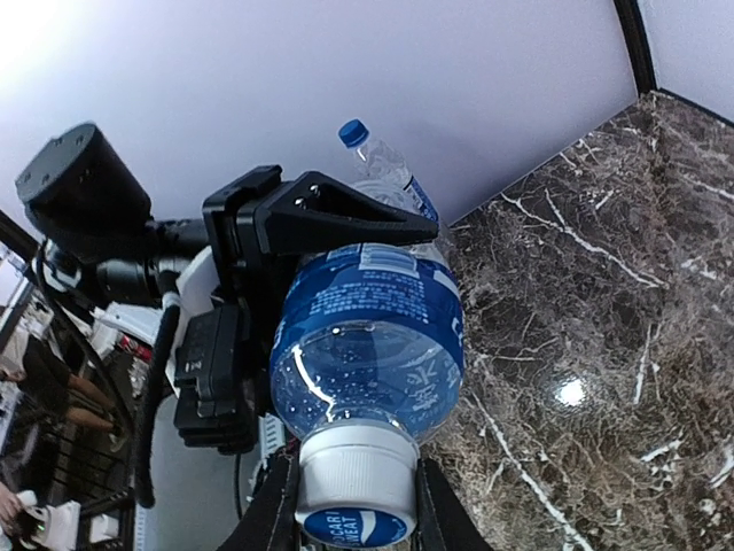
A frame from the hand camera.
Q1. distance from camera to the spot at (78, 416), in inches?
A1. 87.1 in

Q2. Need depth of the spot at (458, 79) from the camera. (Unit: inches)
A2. 19.3 in

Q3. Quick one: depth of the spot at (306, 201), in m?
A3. 0.180 m

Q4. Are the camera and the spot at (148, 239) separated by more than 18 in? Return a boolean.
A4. False

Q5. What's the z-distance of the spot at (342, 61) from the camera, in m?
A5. 0.451 m

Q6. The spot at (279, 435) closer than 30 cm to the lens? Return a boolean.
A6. False

